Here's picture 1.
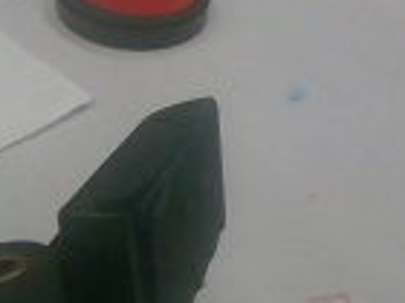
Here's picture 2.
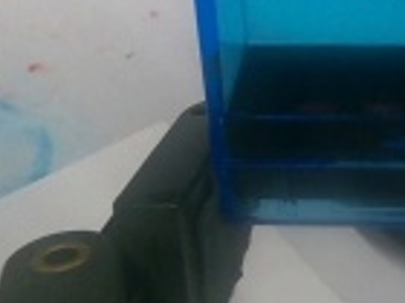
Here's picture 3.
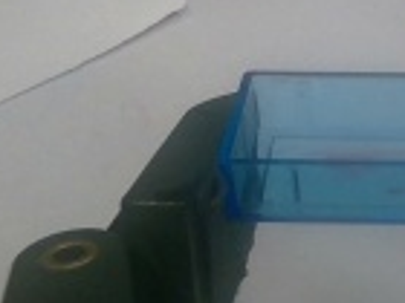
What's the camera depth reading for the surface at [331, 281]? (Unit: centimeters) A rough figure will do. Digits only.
15
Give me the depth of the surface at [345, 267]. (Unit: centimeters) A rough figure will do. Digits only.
16
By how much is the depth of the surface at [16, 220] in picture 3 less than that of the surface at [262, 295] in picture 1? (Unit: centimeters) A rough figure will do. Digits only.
4
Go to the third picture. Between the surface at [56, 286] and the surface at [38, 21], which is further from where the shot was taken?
surface at [38, 21]
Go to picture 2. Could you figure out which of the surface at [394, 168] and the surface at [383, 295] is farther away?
surface at [383, 295]
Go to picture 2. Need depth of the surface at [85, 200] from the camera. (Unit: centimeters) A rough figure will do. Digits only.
17
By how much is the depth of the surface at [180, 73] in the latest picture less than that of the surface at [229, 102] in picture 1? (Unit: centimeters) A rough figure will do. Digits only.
8
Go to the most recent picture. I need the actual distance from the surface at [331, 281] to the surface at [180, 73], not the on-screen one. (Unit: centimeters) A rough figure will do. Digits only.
8
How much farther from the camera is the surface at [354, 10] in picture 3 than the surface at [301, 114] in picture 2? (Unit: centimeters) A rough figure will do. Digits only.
14
